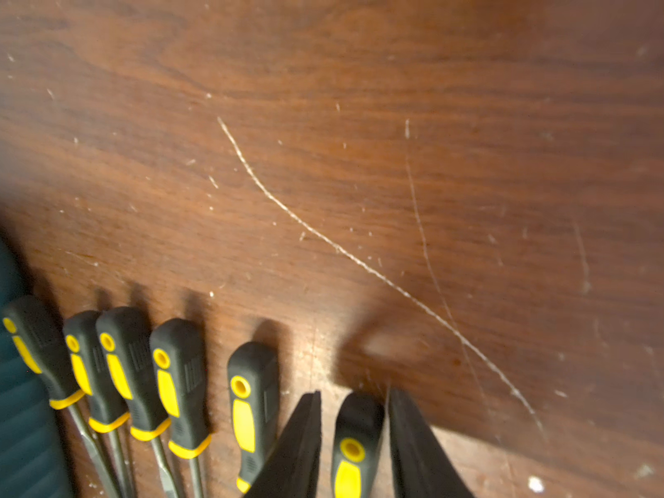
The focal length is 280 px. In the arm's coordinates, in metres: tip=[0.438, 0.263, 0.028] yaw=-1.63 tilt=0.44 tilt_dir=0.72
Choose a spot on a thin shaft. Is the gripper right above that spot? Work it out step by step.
Thin shaft: pixel (96, 453)
Spot straight below the gripper: (355, 412)
Gap right in the picture ≈ -0.164 m
Gap up in the picture ≈ -0.075 m
Picture right, in the arm's axes = (cos(yaw), sin(yaw)) = (cos(-1.63), sin(-1.63)) = (-0.059, -0.998)
Picture up, in the arm's axes = (-sin(yaw), cos(yaw)) = (0.998, -0.059)
Move = gap right · picture right + gap up · picture up = -0.164 · (-0.059, -0.998) + (-0.075) · (0.998, -0.059) = (-0.065, 0.168) m
New position = tip + move = (0.438, 0.263) + (-0.065, 0.168) = (0.373, 0.431) m
Length of the move = √((-0.065)² + 0.168²) = 0.180 m
Lined up (within 0.02 m)? 0.180 ≥ 0.02, so no
